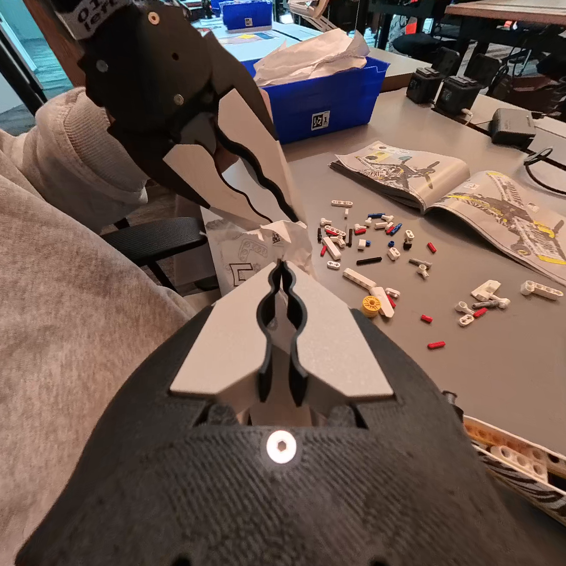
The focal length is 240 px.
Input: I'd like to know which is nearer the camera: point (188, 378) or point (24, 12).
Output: point (188, 378)
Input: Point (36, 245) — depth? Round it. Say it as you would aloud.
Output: seventeen centimetres
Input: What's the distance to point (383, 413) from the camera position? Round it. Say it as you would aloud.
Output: six centimetres
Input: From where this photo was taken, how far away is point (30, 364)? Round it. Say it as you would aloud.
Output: fifteen centimetres
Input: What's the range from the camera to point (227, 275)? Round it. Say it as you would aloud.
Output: nineteen centimetres
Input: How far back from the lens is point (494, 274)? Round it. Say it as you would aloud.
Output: twenty-seven centimetres
